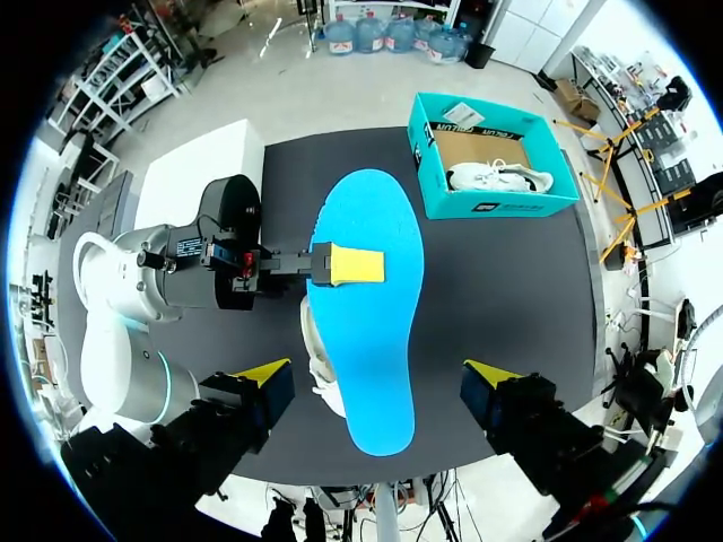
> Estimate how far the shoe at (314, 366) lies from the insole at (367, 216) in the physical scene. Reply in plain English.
roughly 291 mm
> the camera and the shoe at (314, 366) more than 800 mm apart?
no
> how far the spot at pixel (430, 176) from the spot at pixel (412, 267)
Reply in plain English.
Just about 368 mm.
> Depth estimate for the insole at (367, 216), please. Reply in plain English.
Maybe 180 mm.
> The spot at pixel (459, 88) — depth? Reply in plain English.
That's 1519 mm.
